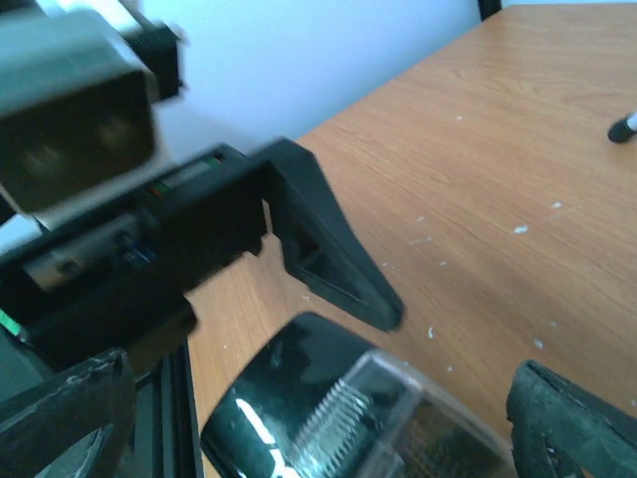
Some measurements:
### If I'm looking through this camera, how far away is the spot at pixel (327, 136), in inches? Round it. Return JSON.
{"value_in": 25}

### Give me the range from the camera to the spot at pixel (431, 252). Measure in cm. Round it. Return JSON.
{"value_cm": 36}

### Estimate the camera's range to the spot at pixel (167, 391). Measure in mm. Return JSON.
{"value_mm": 371}

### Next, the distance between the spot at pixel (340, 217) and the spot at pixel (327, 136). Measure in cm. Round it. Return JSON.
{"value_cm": 50}

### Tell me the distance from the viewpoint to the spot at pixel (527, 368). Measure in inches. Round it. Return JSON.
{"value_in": 3}

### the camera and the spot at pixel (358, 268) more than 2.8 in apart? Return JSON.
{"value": true}

